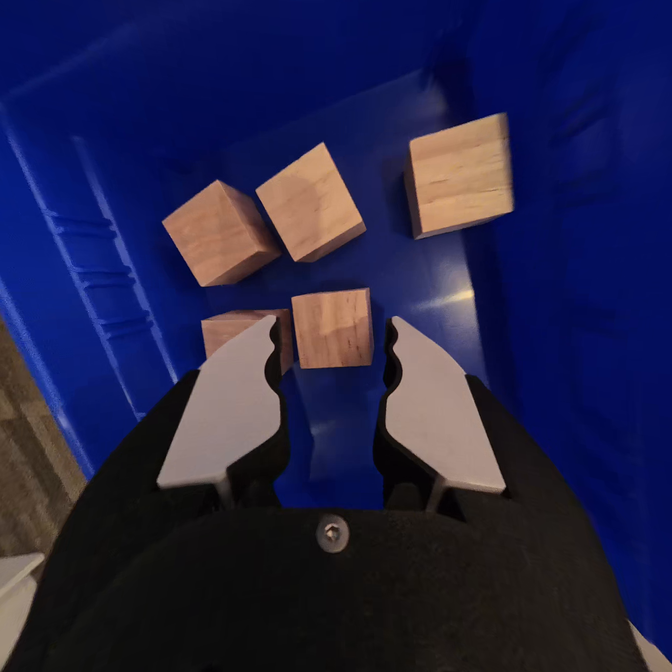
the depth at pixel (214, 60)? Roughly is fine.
Looks like 11 centimetres.
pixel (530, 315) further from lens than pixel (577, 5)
yes
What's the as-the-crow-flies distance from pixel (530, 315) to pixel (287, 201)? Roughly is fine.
Roughly 13 centimetres.
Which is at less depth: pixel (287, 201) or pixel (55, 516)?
That would be pixel (287, 201).
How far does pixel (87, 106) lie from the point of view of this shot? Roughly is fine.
12 centimetres from the camera.
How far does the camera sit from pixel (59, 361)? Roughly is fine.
It's roughly 11 centimetres from the lens.
